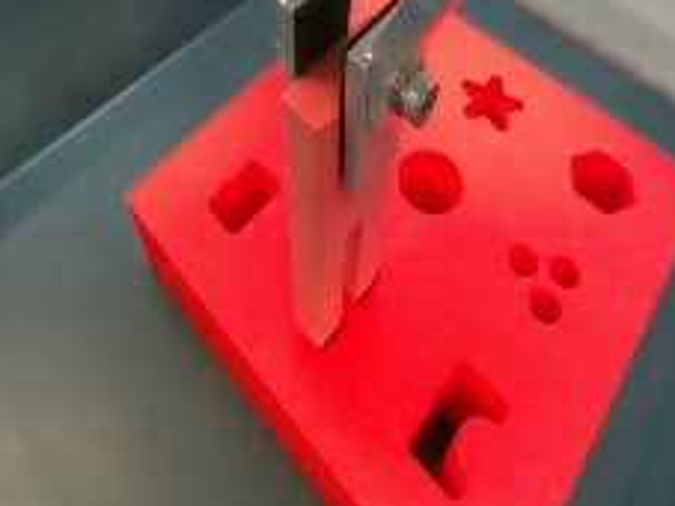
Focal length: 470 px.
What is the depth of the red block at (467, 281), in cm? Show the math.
Actual size ≈ 24.1 cm
Endpoints: (274, 430), (648, 144)
Size in pixels = √((648 - 274)² + (430 - 144)²) = 471 px
Distance from the camera = focal length · actual size / size in pixels = 470 · 24.1 / 471 = 24.0 cm
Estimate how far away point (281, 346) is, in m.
0.211
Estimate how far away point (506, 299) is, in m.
0.221
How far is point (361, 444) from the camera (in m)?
0.191
